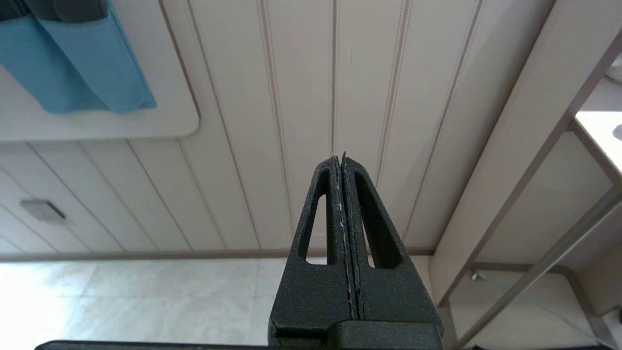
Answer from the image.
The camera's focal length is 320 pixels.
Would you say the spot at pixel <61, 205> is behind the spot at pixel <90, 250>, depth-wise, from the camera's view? no
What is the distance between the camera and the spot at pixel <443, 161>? around 807 mm
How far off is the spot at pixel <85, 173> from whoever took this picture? around 833 mm
